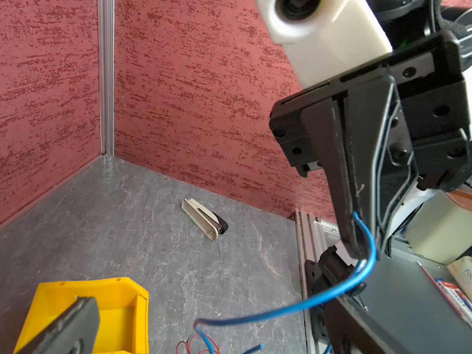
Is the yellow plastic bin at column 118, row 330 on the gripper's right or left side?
left
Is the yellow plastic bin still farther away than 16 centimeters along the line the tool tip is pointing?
yes
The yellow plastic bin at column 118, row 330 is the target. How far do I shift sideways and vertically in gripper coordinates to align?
16.8 centimeters to the left; 34.7 centimeters down
